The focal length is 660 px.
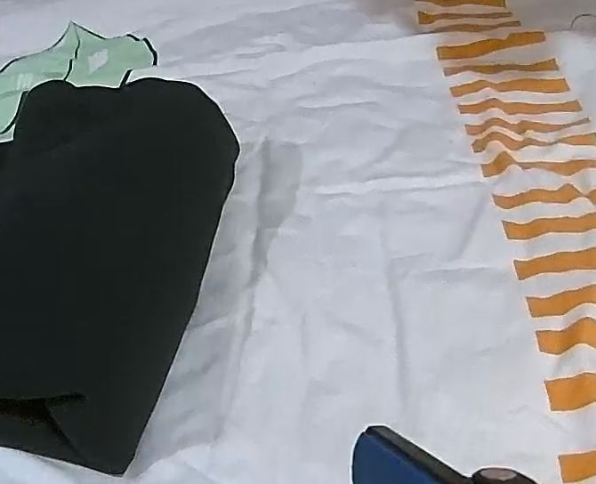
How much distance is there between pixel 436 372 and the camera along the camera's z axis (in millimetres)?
289

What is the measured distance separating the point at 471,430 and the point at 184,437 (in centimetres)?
12.2

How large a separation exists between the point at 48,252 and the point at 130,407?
0.086 m

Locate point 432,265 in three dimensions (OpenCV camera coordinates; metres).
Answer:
(0.072, 0.012, 0.347)

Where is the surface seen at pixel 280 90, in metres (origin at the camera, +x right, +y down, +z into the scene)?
(-0.011, -0.123, 0.534)

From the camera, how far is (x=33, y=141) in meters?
0.387

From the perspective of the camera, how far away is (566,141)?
1.396 feet

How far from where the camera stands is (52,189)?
325 millimetres

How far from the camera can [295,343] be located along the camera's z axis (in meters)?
0.313

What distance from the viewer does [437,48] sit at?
0.558 meters

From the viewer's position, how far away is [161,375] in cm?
28.1

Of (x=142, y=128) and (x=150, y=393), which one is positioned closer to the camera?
(x=150, y=393)

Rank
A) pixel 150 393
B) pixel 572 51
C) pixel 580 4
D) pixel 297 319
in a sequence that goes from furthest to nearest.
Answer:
pixel 580 4
pixel 572 51
pixel 297 319
pixel 150 393

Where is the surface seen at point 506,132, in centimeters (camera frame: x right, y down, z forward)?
(14.7, -7.6, 44.3)

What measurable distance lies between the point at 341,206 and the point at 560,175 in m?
0.143

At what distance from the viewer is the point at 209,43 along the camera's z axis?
63.8 cm

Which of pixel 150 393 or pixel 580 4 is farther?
pixel 580 4

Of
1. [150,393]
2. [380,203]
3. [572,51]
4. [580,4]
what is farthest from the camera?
[580,4]

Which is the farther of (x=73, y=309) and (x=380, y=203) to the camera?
(x=380, y=203)

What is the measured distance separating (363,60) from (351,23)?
91 mm

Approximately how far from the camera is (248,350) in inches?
12.28

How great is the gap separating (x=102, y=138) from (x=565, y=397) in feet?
0.902

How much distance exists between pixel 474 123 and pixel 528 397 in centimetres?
24.2
